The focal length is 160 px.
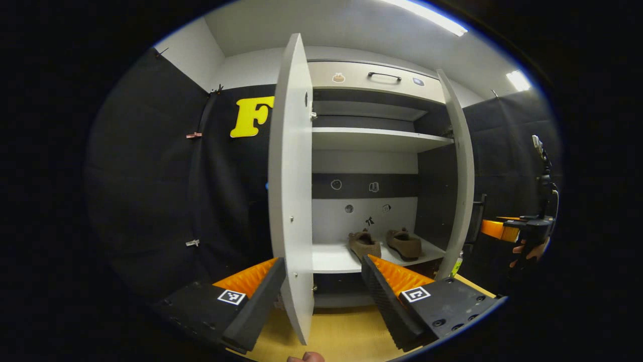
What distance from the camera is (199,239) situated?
0.715m

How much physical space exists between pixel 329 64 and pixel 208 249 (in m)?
1.244

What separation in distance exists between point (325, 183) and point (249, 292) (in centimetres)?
60.3

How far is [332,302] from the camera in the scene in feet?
1.369

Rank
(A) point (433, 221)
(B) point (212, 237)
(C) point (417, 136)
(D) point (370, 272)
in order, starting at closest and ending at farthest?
(D) point (370, 272) < (C) point (417, 136) < (A) point (433, 221) < (B) point (212, 237)

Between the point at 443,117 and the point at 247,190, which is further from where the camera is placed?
the point at 247,190

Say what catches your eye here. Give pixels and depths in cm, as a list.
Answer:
- tall white shoe cabinet (374,136): 42.4 cm

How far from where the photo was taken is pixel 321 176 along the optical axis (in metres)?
0.670

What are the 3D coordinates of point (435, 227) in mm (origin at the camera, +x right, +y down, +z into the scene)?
(444, 196, 484)

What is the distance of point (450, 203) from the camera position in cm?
41.1

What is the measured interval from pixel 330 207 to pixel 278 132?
0.560 meters

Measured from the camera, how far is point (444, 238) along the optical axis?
1.355 feet

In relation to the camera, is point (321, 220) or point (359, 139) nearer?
point (359, 139)

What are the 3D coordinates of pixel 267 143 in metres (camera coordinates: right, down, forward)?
(-0.323, -0.272, 0.901)

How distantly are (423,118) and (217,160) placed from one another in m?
1.116

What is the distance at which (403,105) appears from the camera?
0.470 m

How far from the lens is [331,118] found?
0.654 m

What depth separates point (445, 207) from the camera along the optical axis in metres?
0.436
